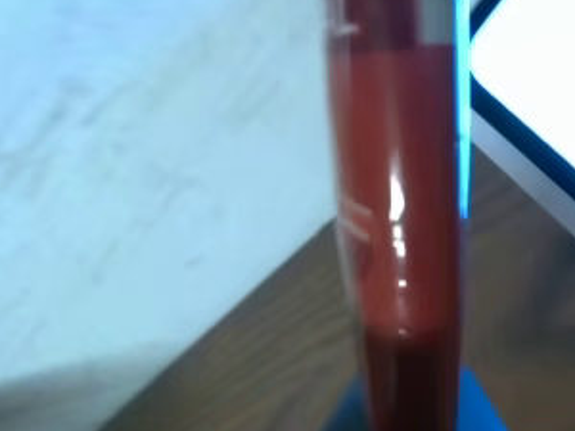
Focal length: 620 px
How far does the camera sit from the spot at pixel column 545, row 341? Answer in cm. 22.4 cm.
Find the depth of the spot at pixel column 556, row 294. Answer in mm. Its depth is about 222 mm.
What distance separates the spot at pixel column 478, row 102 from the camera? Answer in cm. 16.4 cm.
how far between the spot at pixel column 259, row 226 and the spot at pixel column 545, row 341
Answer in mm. Straight line: 152 mm.
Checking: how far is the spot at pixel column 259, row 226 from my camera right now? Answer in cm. About 32.0 cm.
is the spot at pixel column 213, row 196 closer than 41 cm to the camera yes
